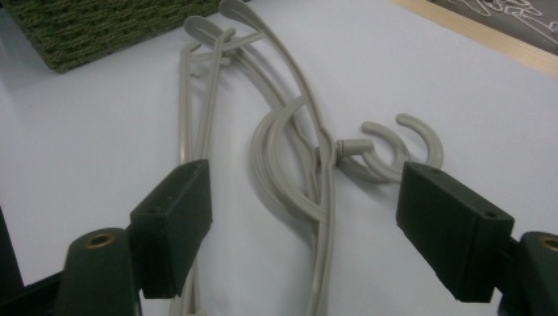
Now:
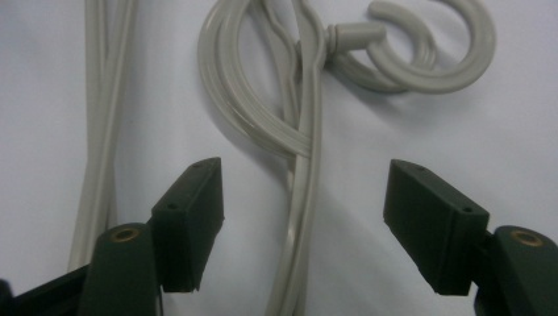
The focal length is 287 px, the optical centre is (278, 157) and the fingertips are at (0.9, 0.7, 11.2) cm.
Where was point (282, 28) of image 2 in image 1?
[306, 138]
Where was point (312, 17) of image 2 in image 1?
[326, 134]
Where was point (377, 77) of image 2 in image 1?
[369, 172]
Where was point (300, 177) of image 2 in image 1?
[322, 238]
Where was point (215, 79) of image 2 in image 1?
[260, 163]
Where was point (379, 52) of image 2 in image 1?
[370, 157]
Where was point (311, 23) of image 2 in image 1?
[325, 137]
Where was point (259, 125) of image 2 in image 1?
[291, 198]
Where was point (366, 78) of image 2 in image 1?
[363, 172]
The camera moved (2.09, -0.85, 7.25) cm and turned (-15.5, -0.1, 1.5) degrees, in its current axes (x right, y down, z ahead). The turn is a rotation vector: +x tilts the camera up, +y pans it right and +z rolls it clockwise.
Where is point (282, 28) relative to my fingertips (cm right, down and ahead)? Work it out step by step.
In image 1: (306, 138)
Lens distortion: small
With the camera's turn undone = (306, 138) rotated by (15.5, 0.1, -1.5) degrees = (307, 56)
Parallax in y = 56 - 28 = 28 px
Pixels from centre = 56 - 157 = -101 px
Depth = (focal length * move down - pixels from centre * move ahead) / parallax = (287 * (-0.85) - (-101) * 7.25) / 28 = (-243.95 - (-732.25)) / 28 = 488.3 / 28 = 17.4 cm
Right of the camera = (x - centre x) * depth / focal length = (282 - 278) * 17.4 / 287 = 0.2 cm
Down from the camera = (y - centre y) * depth / focal length = (28 - 157) * 17.4 / 287 = -7.8 cm
From the fingertips = (right, down, depth) - fingertips = (0.2, -7.8, 17.4) - (0.9, 0.7, 11.2) = (-0.7, -8.5, 6.2) cm
Is that point where the fingertips would close? no
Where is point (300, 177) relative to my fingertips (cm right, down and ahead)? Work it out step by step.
In image 1: (322, 238)
Lens distortion: small
With the camera's turn undone = (322, 238) rotated by (15.5, 0.1, -1.5) degrees = (322, 157)
Parallax in x = 322 - 300 = 22 px
Pixels from centre = 322 - 278 = 44 px
Depth = (focal length * move right - pixels from centre * move ahead) / parallax = (287 * 2.09 - 44 * 7.25) / 22 = (599.83 - 319) / 22 = 280.83 / 22 = 12.8 cm
Right of the camera = (x - centre x) * depth / focal length = (300 - 278) * 12.8 / 287 = 1.0 cm
Down from the camera = (y - centre y) * depth / focal length = (177 - 157) * 12.8 / 287 = 0.9 cm
From the fingertips = (right, down, depth) - fingertips = (1.0, 0.9, 12.8) - (0.9, 0.7, 11.2) = (0.1, 0.2, 1.6) cm
Is that point where the fingertips would close? maybe
